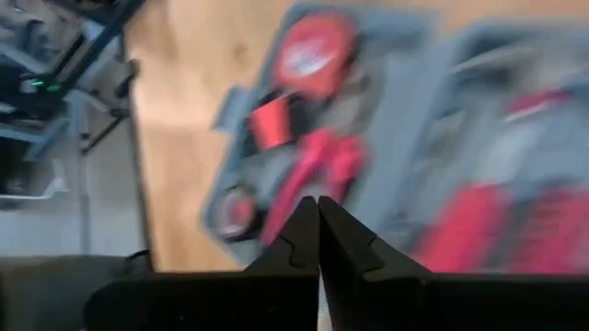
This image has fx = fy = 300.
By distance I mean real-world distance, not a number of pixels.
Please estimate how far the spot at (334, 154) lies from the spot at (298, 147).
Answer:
around 1.2 inches
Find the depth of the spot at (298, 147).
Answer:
around 8.7 inches
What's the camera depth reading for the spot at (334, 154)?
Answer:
around 8.0 inches
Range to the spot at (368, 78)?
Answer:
around 8.0 inches
